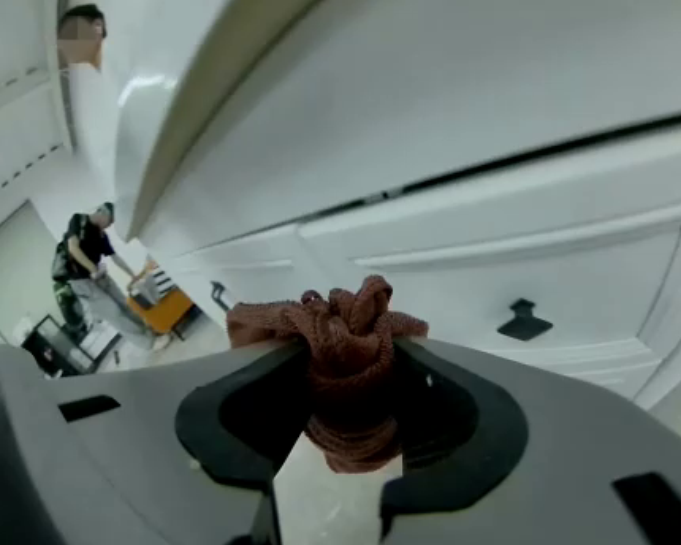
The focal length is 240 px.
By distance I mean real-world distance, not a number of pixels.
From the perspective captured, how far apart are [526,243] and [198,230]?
1.075 ft

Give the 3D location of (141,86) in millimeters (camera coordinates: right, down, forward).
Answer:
(-114, -96, 85)

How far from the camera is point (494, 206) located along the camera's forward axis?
99 millimetres

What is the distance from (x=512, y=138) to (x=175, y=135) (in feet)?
0.64

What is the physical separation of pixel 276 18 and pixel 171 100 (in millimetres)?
66

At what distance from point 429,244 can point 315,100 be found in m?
0.10

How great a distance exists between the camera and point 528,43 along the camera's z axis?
44 mm

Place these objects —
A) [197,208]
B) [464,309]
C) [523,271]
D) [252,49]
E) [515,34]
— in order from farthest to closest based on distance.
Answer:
[197,208] > [464,309] > [523,271] > [252,49] > [515,34]

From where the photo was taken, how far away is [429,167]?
0.329 ft

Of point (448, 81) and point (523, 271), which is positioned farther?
point (523, 271)

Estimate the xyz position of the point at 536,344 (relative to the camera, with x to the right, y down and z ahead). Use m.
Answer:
(0.166, 0.070, 0.174)

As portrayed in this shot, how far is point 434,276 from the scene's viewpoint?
0.507ft

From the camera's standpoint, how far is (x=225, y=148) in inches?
5.81

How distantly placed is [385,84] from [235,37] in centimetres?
6.7

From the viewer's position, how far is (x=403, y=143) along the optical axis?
0.10 meters

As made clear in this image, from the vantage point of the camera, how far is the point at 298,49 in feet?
0.26

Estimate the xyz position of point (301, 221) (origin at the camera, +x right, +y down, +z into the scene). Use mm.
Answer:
(-29, -38, 175)

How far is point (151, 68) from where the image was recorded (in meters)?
0.07

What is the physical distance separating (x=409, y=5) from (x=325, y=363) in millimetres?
141

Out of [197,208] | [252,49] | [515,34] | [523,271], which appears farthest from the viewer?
[197,208]

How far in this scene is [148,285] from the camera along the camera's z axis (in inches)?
61.29

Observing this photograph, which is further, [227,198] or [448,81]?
[227,198]

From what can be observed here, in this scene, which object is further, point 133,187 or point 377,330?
point 133,187
